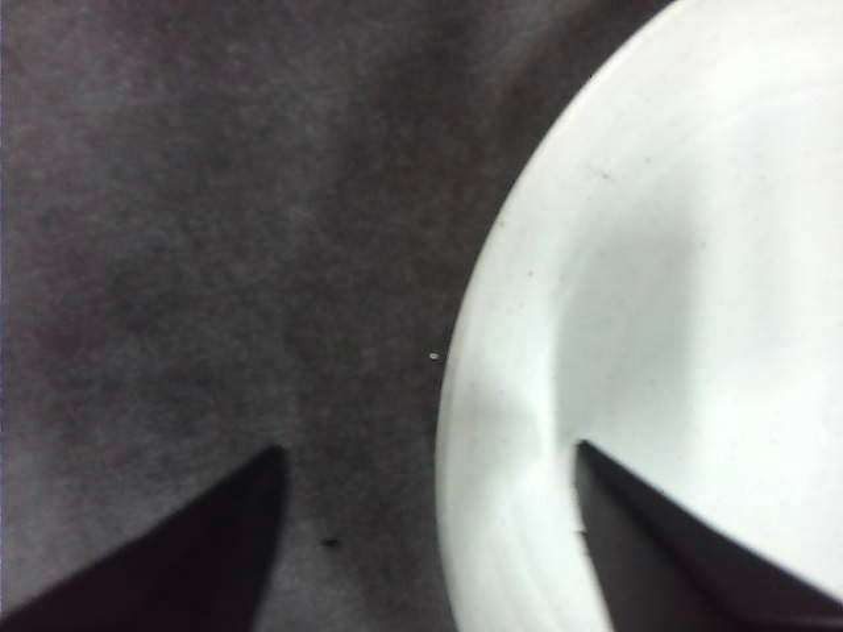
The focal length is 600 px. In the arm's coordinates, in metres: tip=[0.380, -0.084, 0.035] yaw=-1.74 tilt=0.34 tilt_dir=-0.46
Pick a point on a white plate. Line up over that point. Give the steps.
White plate: pixel (651, 315)
Where the gripper would land: (436, 460)
Offset right in the image ≈ 0.050 m
Offset up in the image ≈ 0.030 m
Image right, in the arm's axes = (cos(yaw), sin(yaw)) = (cos(-1.74), sin(-1.74)) = (-0.168, -0.986)
Image up, in the arm's axes = (-sin(yaw), cos(yaw)) = (0.986, -0.168)
Move = offset right * image right + offset up * image up = 0.050 * (-0.168, -0.986) + 0.030 * (0.986, -0.168) = (0.021, -0.054) m
New position = tip + move = (0.380, -0.084) + (0.021, -0.054) = (0.401, -0.138) m
Length of the move = sqrt(0.021^2 + (-0.054)^2) = 0.058 m
Lined up already (within 0.02 m)? 0.058 >= 0.02, so no
